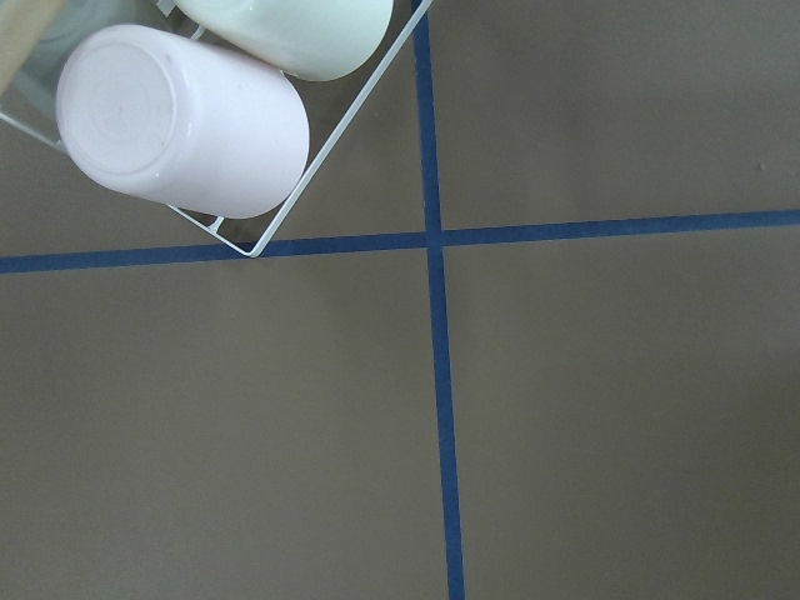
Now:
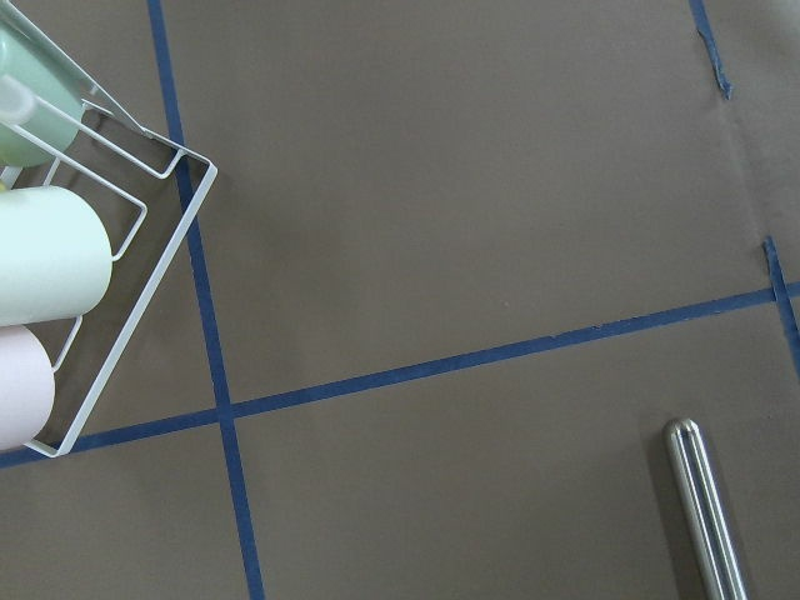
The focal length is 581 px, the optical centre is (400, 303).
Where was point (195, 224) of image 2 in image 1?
[424, 21]
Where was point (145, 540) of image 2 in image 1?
[332, 362]
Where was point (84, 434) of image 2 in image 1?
[276, 239]
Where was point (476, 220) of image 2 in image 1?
[744, 65]
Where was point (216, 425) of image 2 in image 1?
[423, 251]
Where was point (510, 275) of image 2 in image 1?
[772, 134]
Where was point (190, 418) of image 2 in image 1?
[395, 238]
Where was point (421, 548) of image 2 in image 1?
[629, 414]
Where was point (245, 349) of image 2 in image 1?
[465, 172]
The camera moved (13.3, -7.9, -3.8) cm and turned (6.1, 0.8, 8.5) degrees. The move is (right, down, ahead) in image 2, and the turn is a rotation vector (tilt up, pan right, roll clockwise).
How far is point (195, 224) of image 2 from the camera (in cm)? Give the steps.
Same point in image 1: (424, 21)
Lens distortion: small
With the camera's turn undone = (424, 21) rotated by (-6.1, -0.8, -8.5) degrees = (379, 94)
Parallax in x = 379 - 195 = 184 px
Pixels from centre = 379 - 400 = -21 px
Depth = (focal length * move right - pixels from centre * move ahead) / parallax = (581 * 13.3 - (-21) * (-3.8)) / 184 = (7727.3 - 79.8) / 184 = 7647.5 / 184 = 41.6 cm
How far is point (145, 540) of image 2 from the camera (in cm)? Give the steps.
Same point in image 1: (332, 362)
Lens distortion: small
With the camera's turn undone = (332, 362) rotated by (-6.1, -0.8, -8.5) degrees = (337, 436)
Parallax in x = 337 - 145 = 192 px
Pixels from centre = 337 - 400 = -63 px
Depth = (focal length * move right - pixels from centre * move ahead) / parallax = (581 * 13.3 - (-63) * (-3.8)) / 192 = (7727.3 - 239.4) / 192 = 7487.9 / 192 = 39.0 cm
